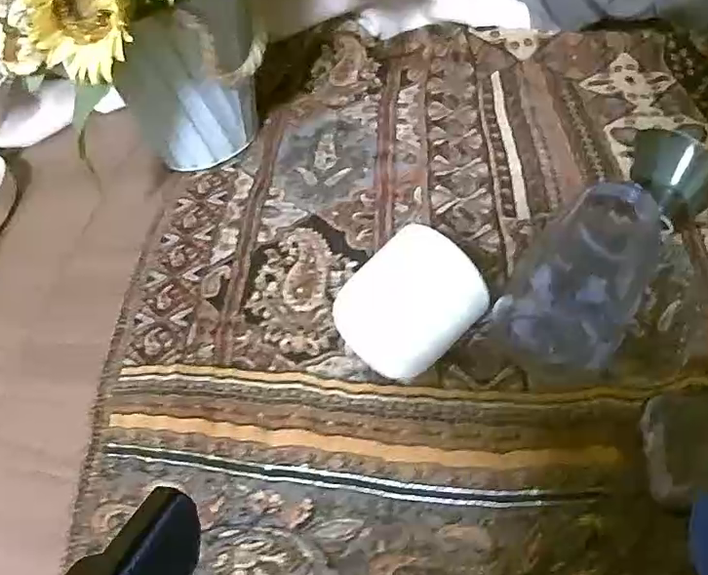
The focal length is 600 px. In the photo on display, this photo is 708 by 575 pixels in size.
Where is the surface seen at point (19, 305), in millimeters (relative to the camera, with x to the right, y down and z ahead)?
(-294, 11, 465)

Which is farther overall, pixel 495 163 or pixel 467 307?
pixel 495 163

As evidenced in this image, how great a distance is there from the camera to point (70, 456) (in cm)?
35.5

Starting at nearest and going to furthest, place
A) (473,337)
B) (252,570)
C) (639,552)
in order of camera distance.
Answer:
(639,552)
(252,570)
(473,337)

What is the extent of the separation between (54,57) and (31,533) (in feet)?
1.01

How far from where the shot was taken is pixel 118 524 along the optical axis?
1.037 feet

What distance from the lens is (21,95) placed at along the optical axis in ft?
2.15

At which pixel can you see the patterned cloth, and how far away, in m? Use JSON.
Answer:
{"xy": [452, 538], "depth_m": 0.278}

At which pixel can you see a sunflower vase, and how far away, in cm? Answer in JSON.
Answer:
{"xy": [189, 89], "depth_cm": 45.5}

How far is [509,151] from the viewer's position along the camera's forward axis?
0.47 m

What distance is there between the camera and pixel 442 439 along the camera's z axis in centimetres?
31.6

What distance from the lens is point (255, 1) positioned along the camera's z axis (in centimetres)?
44.5

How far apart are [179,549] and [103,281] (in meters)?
0.40

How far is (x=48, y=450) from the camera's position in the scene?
1.189ft

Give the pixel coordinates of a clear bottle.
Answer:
(579, 284)

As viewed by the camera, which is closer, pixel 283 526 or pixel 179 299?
pixel 283 526

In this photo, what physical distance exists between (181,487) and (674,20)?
23.12 inches

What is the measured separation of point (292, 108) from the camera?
0.56 meters

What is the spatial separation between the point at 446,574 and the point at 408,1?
522 mm

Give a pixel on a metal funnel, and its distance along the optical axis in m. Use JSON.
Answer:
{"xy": [682, 172], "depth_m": 0.351}

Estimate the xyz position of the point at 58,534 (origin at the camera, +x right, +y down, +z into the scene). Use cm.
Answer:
(-19.0, 14.8, 31.9)

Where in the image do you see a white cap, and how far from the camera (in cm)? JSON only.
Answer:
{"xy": [413, 304], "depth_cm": 31.4}
